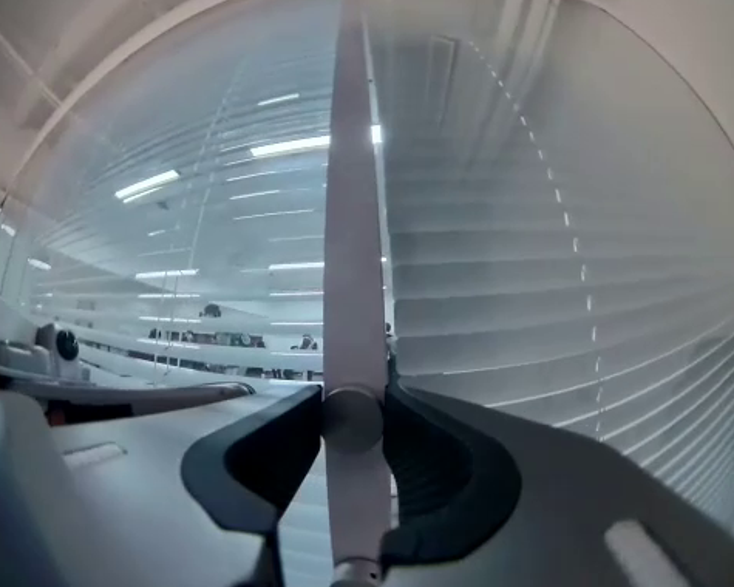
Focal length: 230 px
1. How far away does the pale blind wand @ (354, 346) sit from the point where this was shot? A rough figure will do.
Approximately 4in.
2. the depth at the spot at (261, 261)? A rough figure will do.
Approximately 7in.
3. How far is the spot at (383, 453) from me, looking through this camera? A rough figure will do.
Approximately 4in.
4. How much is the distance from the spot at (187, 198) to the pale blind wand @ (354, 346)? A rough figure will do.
Approximately 9in.
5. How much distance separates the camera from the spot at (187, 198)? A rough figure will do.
Approximately 8in.
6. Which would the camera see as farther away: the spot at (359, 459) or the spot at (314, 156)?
The spot at (314, 156).
